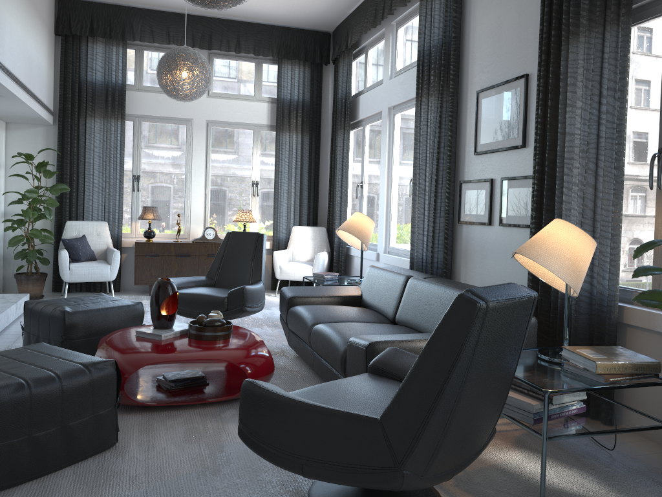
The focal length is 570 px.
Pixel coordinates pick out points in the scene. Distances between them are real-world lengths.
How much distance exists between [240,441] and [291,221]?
193 inches

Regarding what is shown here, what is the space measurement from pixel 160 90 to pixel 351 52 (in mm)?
2318

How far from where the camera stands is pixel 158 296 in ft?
10.3

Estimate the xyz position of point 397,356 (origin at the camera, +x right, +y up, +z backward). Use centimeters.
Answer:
(28, -54, -239)

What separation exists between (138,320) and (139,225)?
3.21 metres

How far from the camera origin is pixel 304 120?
724cm

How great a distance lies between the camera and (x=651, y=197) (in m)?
2.78

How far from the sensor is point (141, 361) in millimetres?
2783

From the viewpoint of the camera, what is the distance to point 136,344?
2968mm

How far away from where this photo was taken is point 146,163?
684 cm

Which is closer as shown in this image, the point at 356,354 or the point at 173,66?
the point at 356,354

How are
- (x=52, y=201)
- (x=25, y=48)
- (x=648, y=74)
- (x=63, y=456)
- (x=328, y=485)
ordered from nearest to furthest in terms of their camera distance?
(x=328, y=485) → (x=63, y=456) → (x=648, y=74) → (x=25, y=48) → (x=52, y=201)

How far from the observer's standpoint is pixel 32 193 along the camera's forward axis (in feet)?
18.6

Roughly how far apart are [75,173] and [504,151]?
4.82 meters

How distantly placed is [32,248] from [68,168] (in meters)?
0.96

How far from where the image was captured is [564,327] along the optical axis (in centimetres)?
252

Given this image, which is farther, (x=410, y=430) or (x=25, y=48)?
(x=25, y=48)

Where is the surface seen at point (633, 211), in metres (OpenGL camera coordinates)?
(1.52, 0.07, -2.88)

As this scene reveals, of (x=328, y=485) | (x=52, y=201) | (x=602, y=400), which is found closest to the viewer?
(x=328, y=485)

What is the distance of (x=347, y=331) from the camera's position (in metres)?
3.14

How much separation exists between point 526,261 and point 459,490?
3.48 feet

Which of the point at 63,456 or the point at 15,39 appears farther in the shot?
the point at 15,39

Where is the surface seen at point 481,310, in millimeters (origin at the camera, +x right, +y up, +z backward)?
(410, -232, -1554)
